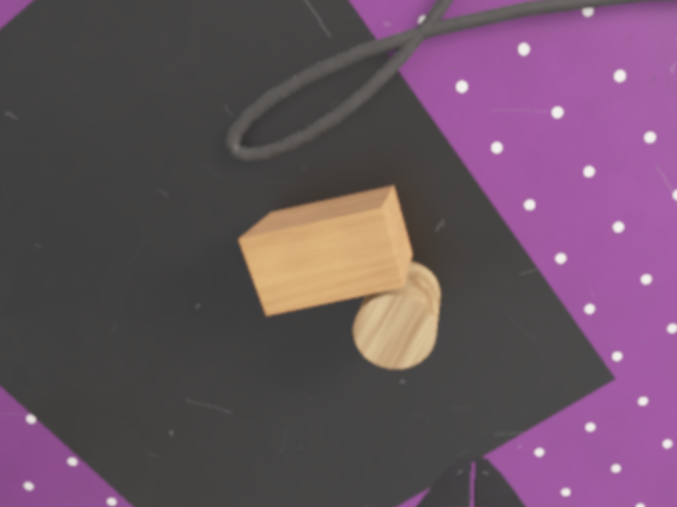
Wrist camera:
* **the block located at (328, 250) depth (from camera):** 254 mm
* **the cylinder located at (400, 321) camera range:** 258 mm
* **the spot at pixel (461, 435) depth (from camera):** 322 mm
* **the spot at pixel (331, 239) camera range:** 252 mm
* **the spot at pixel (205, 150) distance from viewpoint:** 296 mm
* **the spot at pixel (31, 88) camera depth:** 304 mm
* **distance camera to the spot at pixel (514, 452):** 319 mm
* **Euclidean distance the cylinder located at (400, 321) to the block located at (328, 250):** 45 mm
